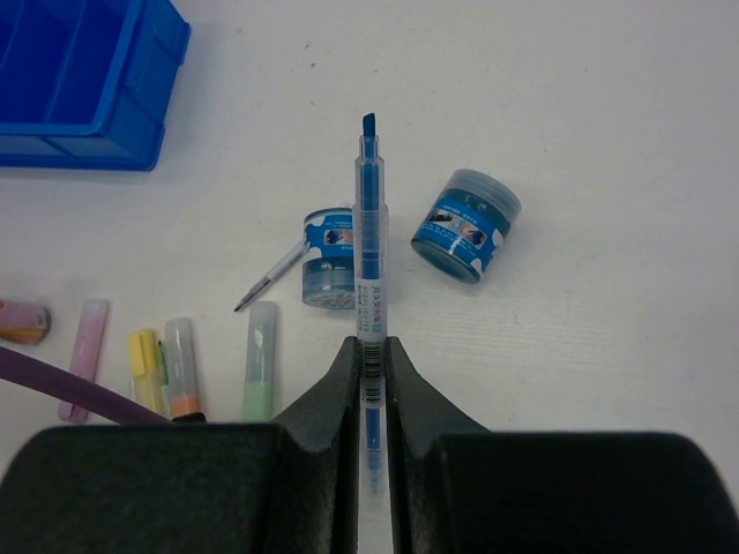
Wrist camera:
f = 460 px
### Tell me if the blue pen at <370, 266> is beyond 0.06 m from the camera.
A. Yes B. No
A

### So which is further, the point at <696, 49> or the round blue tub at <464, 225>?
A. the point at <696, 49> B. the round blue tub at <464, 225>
A

